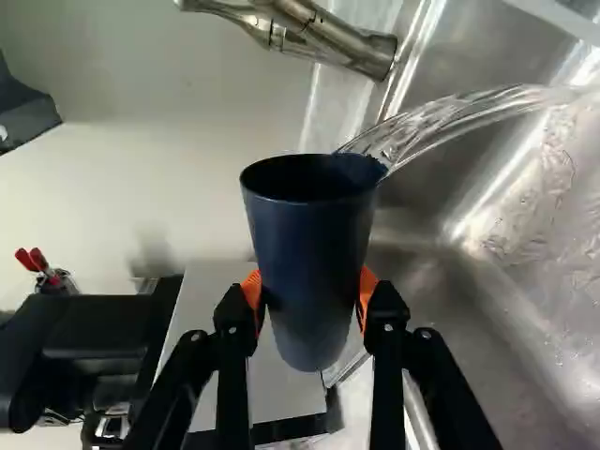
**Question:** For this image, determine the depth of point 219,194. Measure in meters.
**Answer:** 0.528 m

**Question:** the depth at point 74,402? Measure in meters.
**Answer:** 0.476 m

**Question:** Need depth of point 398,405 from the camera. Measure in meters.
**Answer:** 0.089 m

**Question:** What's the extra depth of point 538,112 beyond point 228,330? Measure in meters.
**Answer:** 0.174 m

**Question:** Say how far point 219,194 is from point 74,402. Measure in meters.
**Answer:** 0.565 m

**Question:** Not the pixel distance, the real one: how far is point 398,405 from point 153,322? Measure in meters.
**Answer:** 0.530 m

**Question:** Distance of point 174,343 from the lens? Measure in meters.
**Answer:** 0.419 m

